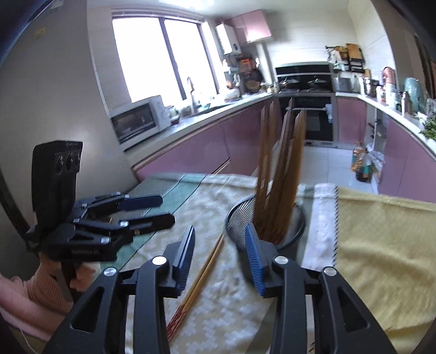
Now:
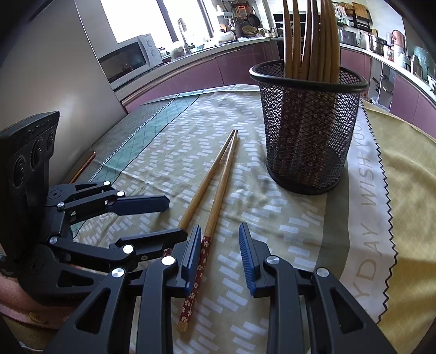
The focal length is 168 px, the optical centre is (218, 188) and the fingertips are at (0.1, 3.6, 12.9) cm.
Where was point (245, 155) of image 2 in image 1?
[227, 256]
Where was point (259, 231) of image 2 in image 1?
[228, 309]
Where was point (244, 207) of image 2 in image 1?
[222, 293]
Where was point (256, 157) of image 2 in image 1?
[234, 260]
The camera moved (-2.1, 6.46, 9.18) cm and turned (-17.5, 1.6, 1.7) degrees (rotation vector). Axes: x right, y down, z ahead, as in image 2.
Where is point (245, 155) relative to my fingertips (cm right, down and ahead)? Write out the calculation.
Same point in image 1: (227, 256)
Lens distortion: too large to triangulate
Estimated depth: about 18.4 cm
Right of the camera = (x - centre x) * depth / focal length = (245 - 218) * 18.4 / 168 = 3.0 cm
Down from the camera = (y - centre y) * depth / focal length = (155 - 188) * 18.4 / 168 = -3.6 cm
Offset = (right, down, depth) - fingertips = (3.0, -3.6, 18.4) - (0.1, 3.6, 12.9) = (2.9, -7.2, 5.5) cm
Would the fingertips close on that exact spot? no
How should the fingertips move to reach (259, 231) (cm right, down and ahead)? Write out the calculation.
Same point in image 1: (228, 309)
Lens distortion: significant, but it mostly cancels in the depth
Without the rotation = (228, 309) rotated by (17.5, -1.6, -1.7) degrees = (225, 243)
Disparity in x = 225 - 259 = -34 px
Pixels from centre = 225 - 218 = 7 px
Depth = (focal length * move right - pixels from centre * move ahead) / disparity = (168 * (-2.1) - 7 * 9.18) / (-34) = (-352.8 - 64.26) / (-34) = -417.06 / (-34) = 12.3 cm
Right of the camera: about 3.1 cm
Down from the camera: about 3.3 cm
Offset = (right, down, depth) - fingertips = (3.1, 3.3, 12.3) - (0.1, 3.6, 12.9) = (3.0, -0.3, -0.6) cm
Would the fingertips close on that exact spot? maybe
